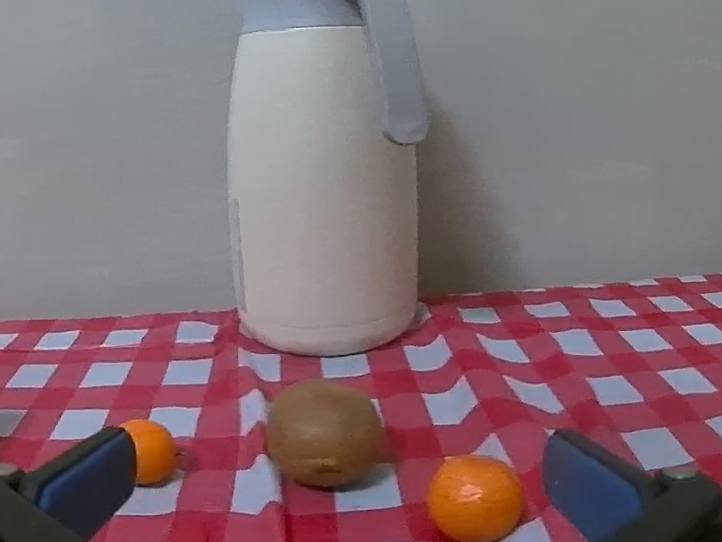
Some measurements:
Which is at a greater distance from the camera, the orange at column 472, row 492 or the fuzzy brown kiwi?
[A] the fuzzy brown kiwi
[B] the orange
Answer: A
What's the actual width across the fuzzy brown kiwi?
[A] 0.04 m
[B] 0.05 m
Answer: B
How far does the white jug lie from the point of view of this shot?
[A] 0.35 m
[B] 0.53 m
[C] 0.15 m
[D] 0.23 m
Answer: A
